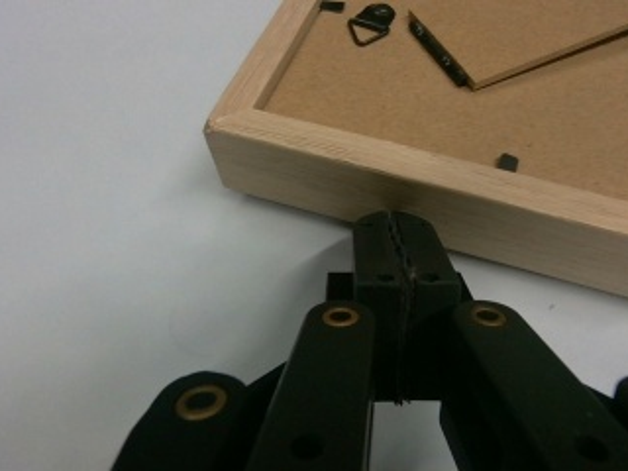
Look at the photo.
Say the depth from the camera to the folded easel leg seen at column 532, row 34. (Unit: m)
~0.103 m

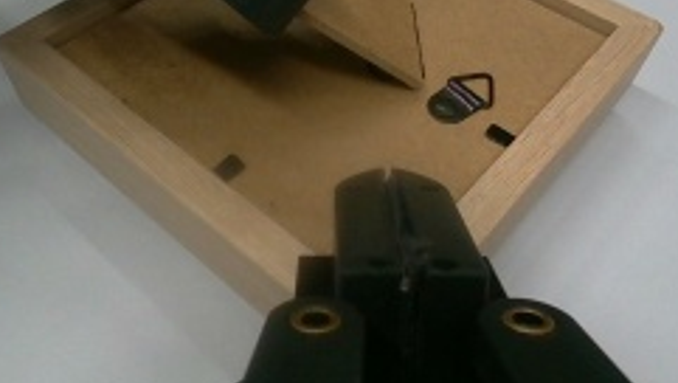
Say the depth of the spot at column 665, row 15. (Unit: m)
~0.211 m

